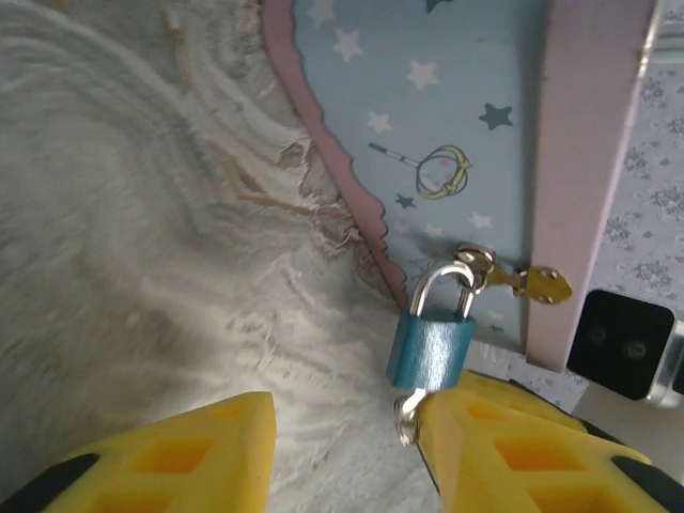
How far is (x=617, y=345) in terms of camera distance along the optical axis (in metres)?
0.18

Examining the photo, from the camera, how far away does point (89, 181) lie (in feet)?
0.23

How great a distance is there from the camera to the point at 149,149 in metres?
0.08

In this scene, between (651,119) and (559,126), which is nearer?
(559,126)

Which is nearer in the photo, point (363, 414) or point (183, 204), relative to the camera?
point (183, 204)

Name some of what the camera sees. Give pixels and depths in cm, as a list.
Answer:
- padlock (430, 351): 12.8 cm
- tin (449, 96): 8.3 cm

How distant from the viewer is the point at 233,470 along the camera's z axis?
0.210 ft

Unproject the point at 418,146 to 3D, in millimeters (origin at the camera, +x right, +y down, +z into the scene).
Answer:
(17, -26, 99)

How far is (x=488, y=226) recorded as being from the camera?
0.11 metres

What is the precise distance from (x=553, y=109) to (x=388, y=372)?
3.61 inches

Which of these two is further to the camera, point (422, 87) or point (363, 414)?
point (363, 414)

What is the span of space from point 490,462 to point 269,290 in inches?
2.86

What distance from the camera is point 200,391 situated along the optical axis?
102 millimetres

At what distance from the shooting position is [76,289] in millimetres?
72

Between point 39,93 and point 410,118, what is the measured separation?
0.07 metres

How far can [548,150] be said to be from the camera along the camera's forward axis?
0.08m

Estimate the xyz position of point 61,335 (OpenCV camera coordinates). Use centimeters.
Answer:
(-4.9, 1.3, 7.1)
